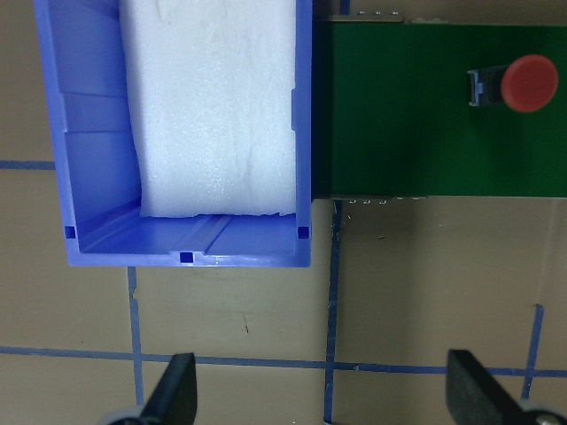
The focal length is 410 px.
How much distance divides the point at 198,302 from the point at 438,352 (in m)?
0.296

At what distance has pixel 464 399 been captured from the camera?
130 mm

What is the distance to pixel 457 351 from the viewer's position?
140 millimetres

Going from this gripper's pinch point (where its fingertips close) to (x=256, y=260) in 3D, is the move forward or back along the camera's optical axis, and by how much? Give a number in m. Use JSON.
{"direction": "forward", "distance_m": 0.175}

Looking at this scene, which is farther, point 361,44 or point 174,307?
point 174,307

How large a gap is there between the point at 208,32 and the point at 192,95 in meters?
0.061

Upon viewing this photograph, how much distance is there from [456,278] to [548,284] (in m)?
0.105

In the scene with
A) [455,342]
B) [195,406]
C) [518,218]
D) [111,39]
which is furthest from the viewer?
[455,342]

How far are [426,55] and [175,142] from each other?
25.0cm

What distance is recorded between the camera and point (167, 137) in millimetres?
416

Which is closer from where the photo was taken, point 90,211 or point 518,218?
point 90,211

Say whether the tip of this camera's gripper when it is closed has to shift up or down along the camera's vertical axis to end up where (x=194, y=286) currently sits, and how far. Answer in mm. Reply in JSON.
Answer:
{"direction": "down", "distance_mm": 29}

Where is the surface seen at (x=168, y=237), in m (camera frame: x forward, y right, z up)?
(0.374, -0.107, -0.021)

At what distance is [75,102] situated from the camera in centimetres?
33.4

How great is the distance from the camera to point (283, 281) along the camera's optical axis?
483mm

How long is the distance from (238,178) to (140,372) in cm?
29.1

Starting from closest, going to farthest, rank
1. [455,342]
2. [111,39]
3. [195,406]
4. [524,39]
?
[195,406] → [524,39] → [111,39] → [455,342]

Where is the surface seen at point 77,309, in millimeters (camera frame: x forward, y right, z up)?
(505, -256, -117)

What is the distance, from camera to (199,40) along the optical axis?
394 mm

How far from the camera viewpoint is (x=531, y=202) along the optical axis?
0.449 meters

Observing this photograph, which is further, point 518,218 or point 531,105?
point 518,218

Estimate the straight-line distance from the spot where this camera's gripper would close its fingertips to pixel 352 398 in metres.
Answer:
0.401

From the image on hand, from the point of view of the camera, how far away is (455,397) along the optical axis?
0.137m

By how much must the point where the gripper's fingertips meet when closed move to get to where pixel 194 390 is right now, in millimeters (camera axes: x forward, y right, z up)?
(-15, -45, -5)

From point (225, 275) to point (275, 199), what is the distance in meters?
0.123

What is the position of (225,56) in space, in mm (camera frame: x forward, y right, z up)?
(396, -58, 152)

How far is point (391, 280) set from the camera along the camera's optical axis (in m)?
0.477
